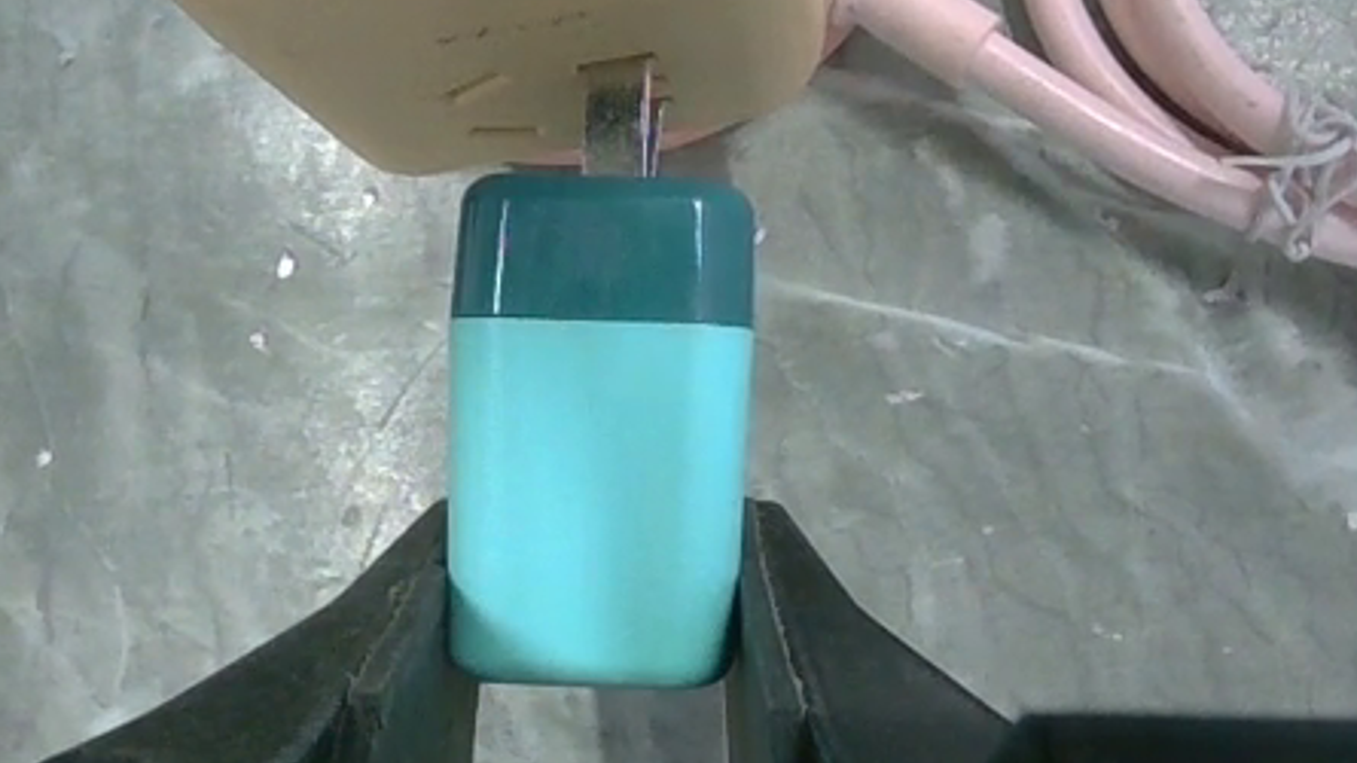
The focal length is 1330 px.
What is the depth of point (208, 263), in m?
0.193
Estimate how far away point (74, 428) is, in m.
0.191
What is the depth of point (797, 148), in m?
0.184
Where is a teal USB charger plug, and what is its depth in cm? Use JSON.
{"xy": [605, 260], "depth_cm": 11.6}
